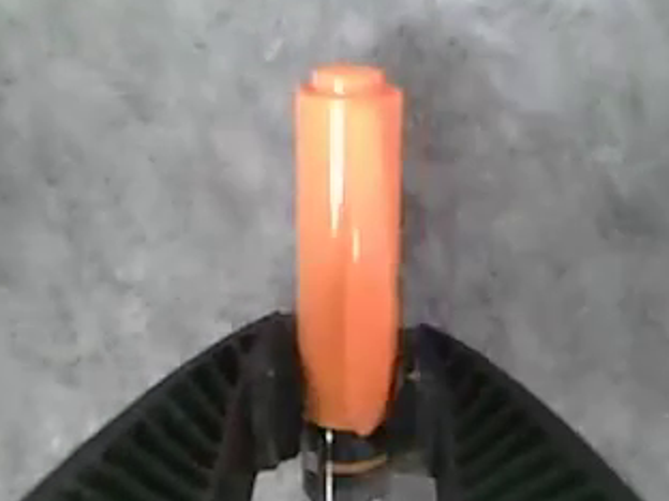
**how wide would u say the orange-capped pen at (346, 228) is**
12 mm

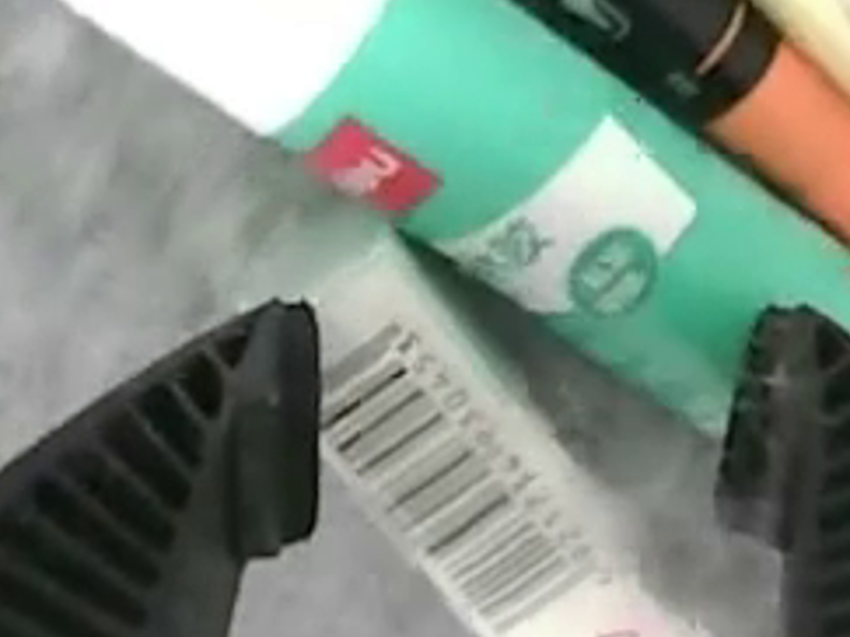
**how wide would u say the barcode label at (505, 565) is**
12 mm

